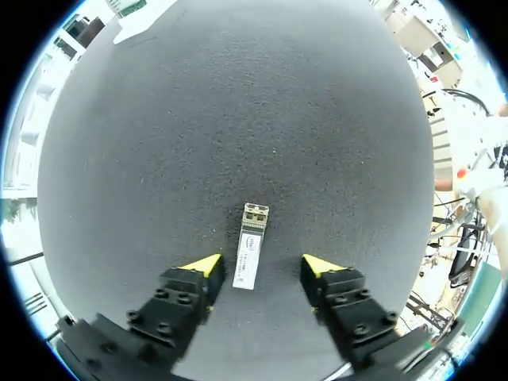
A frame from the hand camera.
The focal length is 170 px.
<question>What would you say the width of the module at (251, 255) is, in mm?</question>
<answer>Somewhere near 13 mm.</answer>
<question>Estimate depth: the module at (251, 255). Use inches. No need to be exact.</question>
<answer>About 4 in.</answer>
